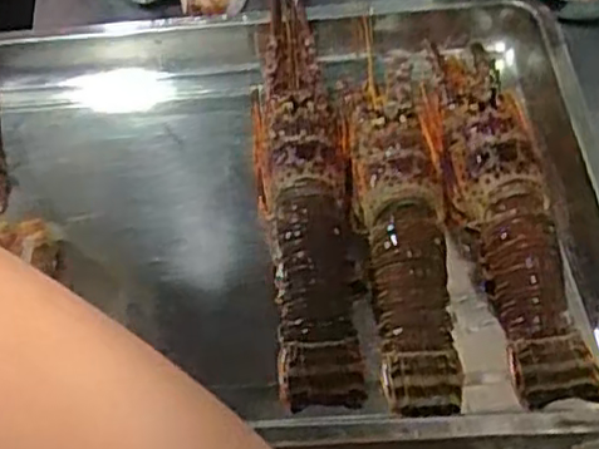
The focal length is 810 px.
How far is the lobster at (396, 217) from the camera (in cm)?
62.3
